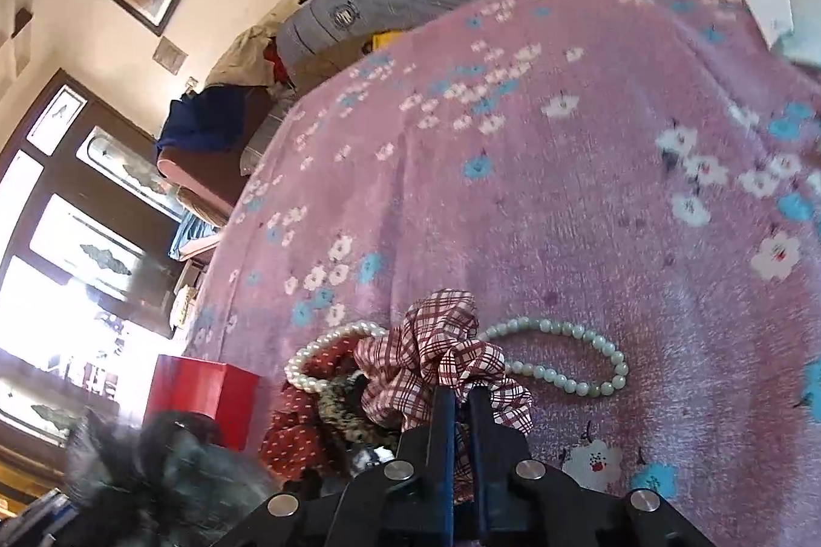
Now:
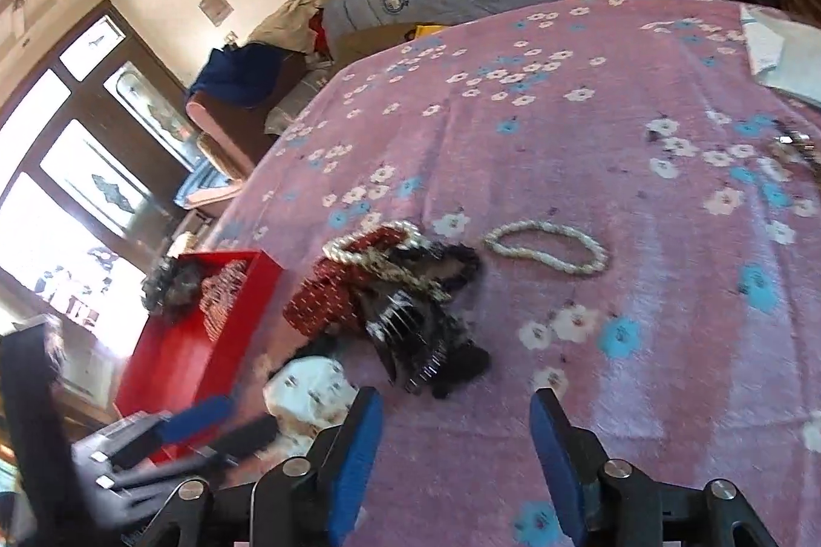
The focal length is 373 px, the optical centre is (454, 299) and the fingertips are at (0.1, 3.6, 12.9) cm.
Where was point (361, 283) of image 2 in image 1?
[330, 422]
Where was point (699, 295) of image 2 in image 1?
[753, 413]
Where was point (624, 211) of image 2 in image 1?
[649, 291]
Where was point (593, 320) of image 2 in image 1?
[617, 466]
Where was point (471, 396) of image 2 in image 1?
out of view
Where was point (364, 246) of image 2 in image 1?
[329, 366]
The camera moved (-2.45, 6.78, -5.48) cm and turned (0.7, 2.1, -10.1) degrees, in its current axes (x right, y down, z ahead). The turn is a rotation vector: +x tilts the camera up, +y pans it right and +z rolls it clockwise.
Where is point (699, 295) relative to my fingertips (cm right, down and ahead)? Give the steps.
In image 1: (753, 413)
Lens distortion: too large to triangulate
Depth ≈ 16.6 cm
Right of the camera ≈ 12.9 cm
Down from the camera ≈ -0.2 cm
From the fingertips = (right, down, depth) - fingertips = (12.9, -0.2, 16.6) - (0.1, 3.6, 12.9) = (12.8, -3.8, 3.7) cm
Between the fingers? no
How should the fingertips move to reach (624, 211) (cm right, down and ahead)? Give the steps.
In image 1: (649, 291)
Lens distortion: too large to triangulate
Depth ≈ 21.1 cm
Right of the camera ≈ 10.6 cm
Down from the camera ≈ -5.5 cm
From the fingertips = (right, down, depth) - fingertips = (10.6, -5.5, 21.1) - (0.1, 3.6, 12.9) = (10.5, -9.1, 8.2) cm
Between the fingers? no
